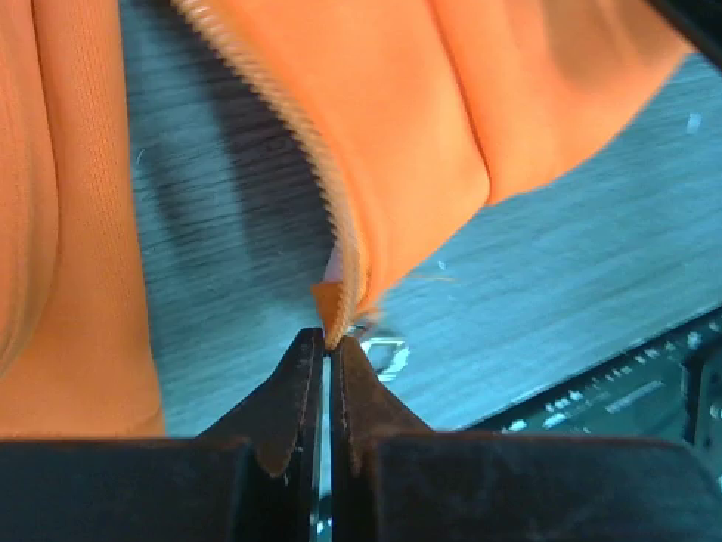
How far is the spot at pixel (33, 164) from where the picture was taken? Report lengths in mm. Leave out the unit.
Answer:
114
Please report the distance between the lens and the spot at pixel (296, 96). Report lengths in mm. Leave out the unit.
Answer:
129
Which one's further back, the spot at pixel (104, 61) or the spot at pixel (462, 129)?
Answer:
spot at pixel (462, 129)
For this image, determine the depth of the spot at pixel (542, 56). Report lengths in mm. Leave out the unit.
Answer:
153
